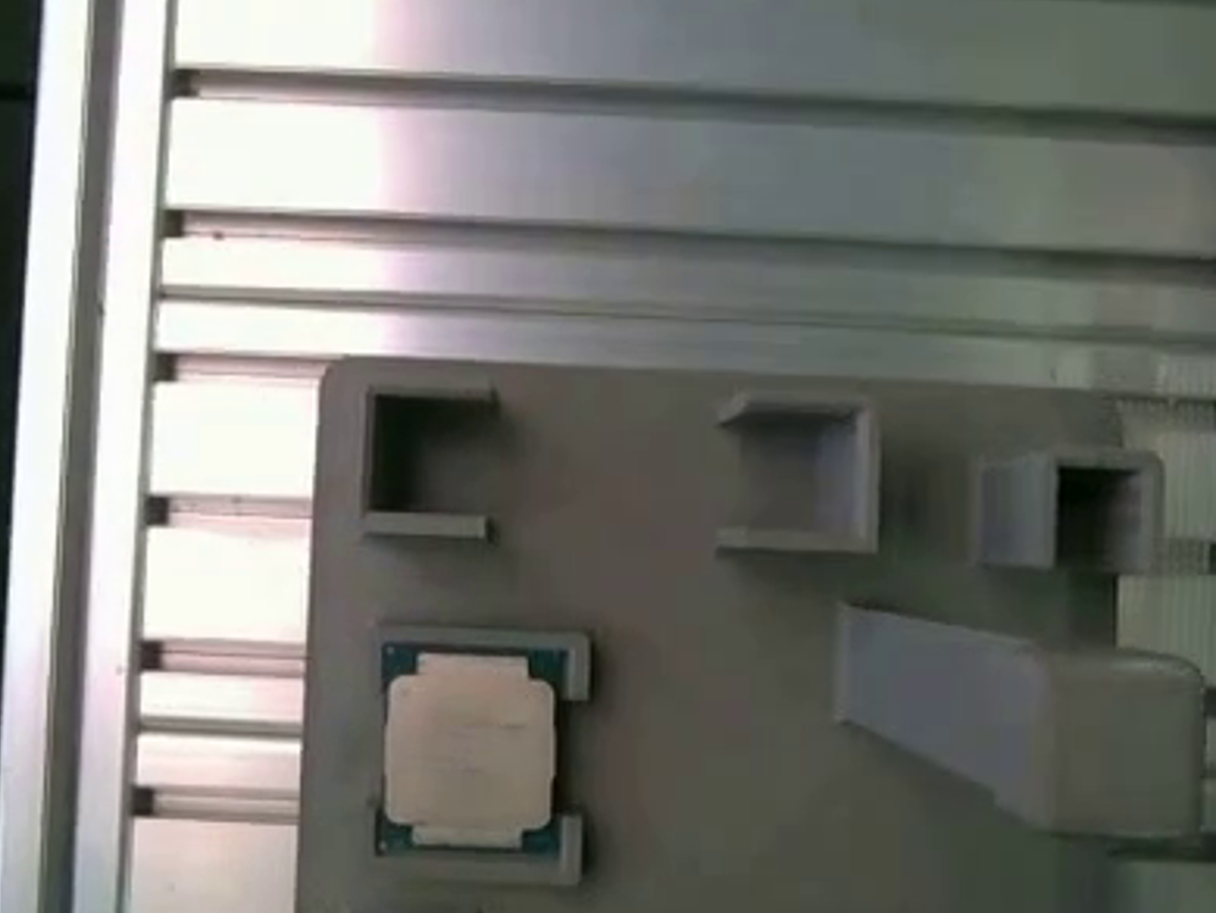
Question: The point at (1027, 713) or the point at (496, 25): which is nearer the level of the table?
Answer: The point at (496, 25)

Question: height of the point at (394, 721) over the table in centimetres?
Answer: 2.0 cm

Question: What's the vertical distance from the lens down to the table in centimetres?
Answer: 33.9 cm

